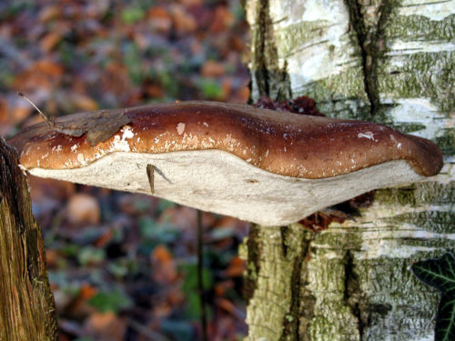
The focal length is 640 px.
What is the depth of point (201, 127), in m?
0.268
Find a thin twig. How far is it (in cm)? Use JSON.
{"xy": [39, 111], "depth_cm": 30.0}
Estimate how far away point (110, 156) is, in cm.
27.7
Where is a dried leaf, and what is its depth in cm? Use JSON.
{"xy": [95, 125], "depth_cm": 28.8}
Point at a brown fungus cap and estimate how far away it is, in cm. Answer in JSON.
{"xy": [228, 156], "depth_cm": 27.0}
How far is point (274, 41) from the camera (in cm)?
41.9
